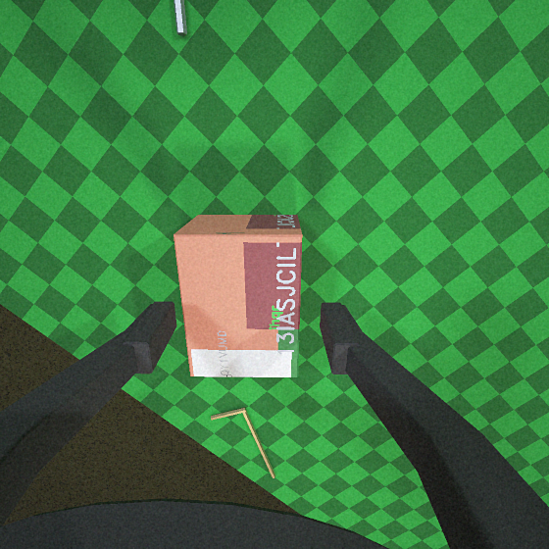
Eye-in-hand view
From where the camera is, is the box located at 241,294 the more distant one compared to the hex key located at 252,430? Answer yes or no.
no
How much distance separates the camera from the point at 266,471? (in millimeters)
258 millimeters.
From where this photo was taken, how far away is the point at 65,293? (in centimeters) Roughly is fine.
20 centimeters, roughly.
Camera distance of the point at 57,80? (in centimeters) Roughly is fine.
16 centimeters, roughly.
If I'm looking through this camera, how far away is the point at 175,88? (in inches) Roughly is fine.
I'd estimate 6 inches.
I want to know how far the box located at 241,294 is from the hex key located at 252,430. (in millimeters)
It comes to 138 millimeters.
